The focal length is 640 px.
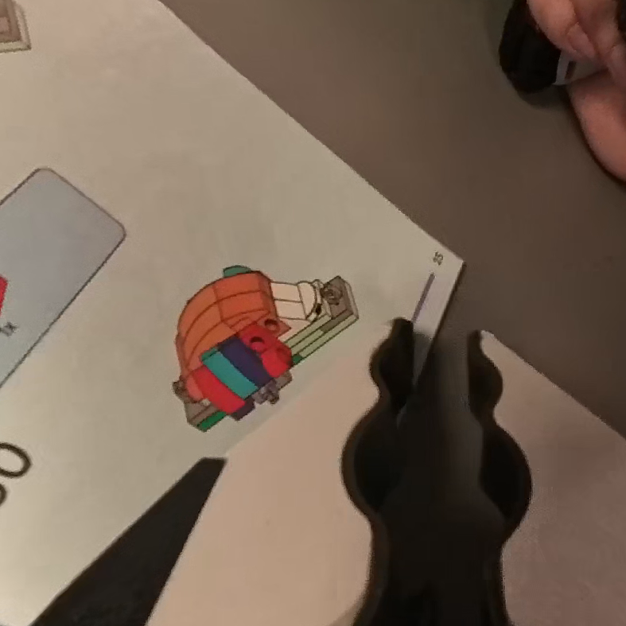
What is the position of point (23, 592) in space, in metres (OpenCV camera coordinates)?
(-0.042, 0.043, 0.101)

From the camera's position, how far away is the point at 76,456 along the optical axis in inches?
4.12

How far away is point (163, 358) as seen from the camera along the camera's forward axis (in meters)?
0.118

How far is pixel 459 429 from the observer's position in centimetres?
15.9

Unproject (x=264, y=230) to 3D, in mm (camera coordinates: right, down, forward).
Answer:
(-9, -16, 148)

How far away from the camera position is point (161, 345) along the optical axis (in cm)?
11.9

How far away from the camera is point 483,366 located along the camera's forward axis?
4.55 inches

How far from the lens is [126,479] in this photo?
107mm

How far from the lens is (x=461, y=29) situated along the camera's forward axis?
0.229 m

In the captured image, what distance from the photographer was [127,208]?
0.127 m

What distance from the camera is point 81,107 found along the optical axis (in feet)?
0.441
